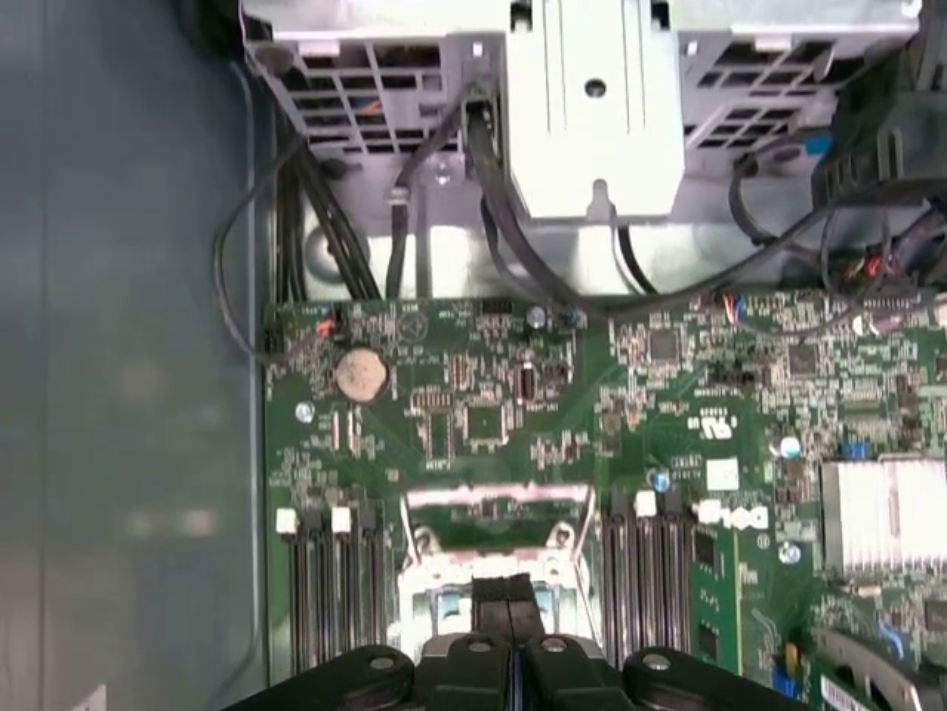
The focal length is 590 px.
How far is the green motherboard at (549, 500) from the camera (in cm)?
23.6
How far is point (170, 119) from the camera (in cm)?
17.2
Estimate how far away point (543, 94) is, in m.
0.160
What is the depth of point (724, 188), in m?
0.257
